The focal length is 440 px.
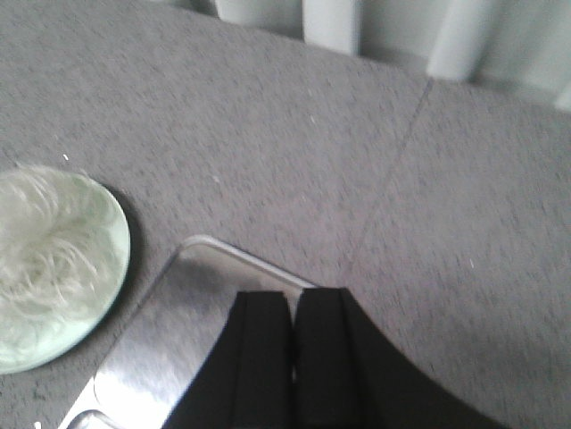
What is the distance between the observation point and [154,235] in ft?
1.347

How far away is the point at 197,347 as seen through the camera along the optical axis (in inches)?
12.93

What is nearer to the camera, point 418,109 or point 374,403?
point 374,403

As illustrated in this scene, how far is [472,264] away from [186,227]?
25.5 cm

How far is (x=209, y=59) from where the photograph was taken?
505mm

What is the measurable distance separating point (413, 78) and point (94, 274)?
0.368m

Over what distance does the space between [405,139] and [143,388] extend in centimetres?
31.9

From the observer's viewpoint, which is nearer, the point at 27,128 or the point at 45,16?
the point at 27,128

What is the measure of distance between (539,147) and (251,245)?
288mm

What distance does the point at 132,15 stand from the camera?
0.547m

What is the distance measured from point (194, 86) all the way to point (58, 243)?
0.221 m

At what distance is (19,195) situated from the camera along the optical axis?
1.167 ft

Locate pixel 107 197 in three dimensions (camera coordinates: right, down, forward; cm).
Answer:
(-16.4, -0.7, 41.3)

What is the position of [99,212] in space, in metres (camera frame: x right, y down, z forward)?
(-0.169, 0.007, 0.407)

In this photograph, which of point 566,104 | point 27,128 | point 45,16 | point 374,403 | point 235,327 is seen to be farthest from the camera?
point 45,16

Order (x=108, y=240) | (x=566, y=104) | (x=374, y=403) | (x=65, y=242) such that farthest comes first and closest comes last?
(x=566, y=104)
(x=108, y=240)
(x=65, y=242)
(x=374, y=403)

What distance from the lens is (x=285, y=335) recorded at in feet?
0.294

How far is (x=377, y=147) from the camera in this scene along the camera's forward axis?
0.435 m

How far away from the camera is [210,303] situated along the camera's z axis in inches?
13.44

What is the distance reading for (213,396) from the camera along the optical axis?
72 millimetres

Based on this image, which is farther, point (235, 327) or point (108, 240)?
point (108, 240)

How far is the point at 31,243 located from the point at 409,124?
359mm

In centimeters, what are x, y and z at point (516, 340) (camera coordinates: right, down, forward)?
(18.3, 10.6, 34.7)
